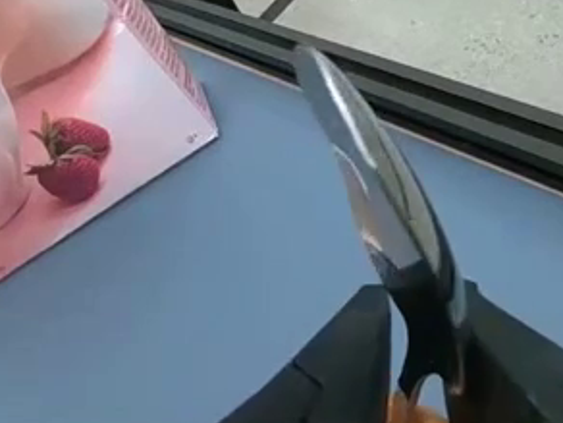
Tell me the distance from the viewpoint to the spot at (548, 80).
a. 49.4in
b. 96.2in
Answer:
a.
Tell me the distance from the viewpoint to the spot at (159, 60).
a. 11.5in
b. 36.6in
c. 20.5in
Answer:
a.
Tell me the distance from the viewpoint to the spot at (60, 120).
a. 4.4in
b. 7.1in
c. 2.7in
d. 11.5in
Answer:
d.
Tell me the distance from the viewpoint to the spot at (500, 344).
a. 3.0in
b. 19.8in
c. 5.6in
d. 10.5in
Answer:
a.
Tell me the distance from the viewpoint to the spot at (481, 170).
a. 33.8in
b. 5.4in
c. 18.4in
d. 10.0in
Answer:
d.
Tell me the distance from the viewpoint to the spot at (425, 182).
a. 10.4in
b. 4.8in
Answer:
a.
